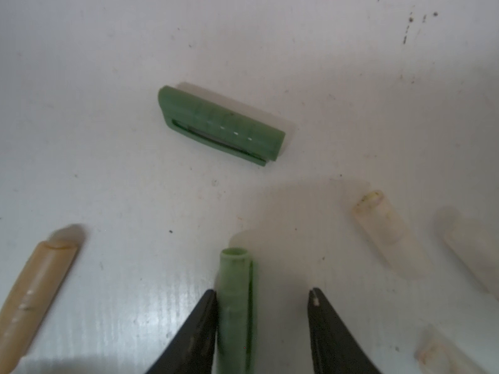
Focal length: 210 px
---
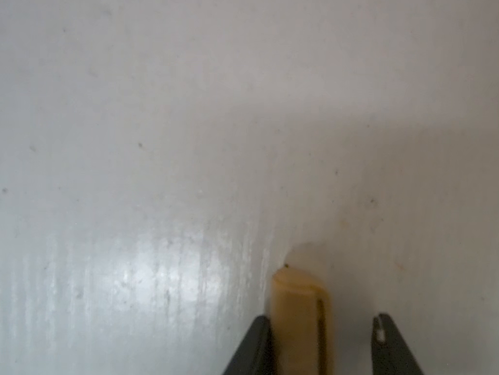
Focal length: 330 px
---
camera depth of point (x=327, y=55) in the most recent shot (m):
0.082
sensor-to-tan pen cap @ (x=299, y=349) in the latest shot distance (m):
0.095
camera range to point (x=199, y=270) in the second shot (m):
0.102
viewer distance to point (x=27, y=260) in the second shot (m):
0.108
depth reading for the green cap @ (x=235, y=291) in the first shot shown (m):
0.087
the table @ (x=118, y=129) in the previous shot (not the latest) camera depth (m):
0.103
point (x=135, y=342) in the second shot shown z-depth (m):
0.109
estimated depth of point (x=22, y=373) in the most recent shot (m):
0.116
